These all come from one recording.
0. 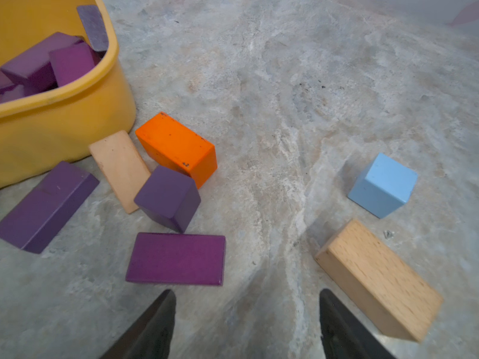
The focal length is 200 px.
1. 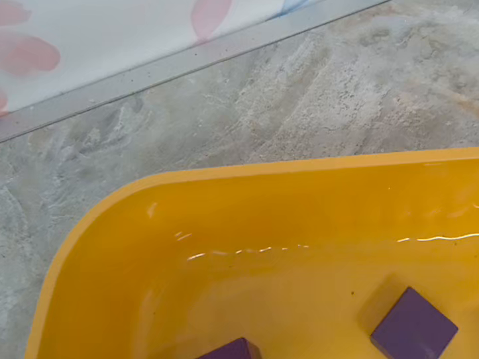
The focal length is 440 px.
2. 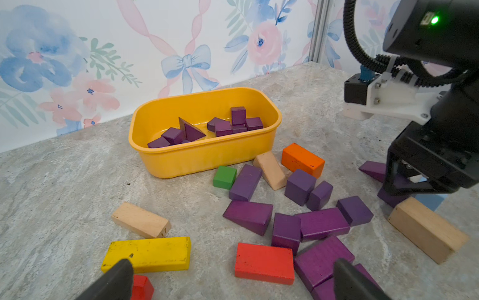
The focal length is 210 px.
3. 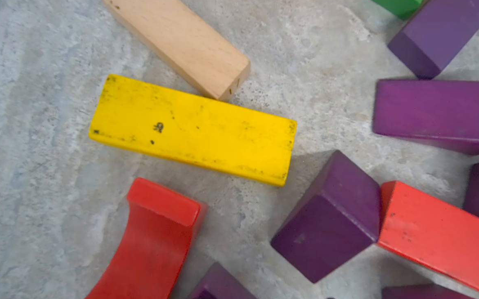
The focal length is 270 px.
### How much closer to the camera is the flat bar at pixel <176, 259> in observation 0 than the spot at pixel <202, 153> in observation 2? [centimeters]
17.7

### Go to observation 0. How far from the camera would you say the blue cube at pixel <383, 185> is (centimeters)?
13.8

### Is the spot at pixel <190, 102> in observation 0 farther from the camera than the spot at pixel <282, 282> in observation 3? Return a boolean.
True

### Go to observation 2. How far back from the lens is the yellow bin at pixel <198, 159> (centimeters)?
31.2

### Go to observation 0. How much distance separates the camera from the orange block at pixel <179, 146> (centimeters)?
15.5

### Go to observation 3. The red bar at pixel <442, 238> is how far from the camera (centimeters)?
11.5

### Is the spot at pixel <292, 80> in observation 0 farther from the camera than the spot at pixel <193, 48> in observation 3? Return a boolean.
True

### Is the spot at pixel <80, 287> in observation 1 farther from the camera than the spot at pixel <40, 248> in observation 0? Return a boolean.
True

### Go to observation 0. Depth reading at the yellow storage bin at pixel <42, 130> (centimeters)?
14.3

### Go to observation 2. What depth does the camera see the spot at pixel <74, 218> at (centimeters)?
27.6

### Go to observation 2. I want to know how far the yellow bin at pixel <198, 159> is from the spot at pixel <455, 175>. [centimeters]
28.1

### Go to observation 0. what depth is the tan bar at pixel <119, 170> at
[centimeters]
16.2

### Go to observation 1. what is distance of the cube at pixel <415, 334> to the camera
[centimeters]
19.6

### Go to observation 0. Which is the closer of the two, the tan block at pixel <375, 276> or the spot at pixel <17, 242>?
tan block at pixel <375, 276>

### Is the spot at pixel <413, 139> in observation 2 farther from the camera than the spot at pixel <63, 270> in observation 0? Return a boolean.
True

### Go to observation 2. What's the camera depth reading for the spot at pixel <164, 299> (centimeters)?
20.7

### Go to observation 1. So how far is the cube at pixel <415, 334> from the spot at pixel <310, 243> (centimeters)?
7.0

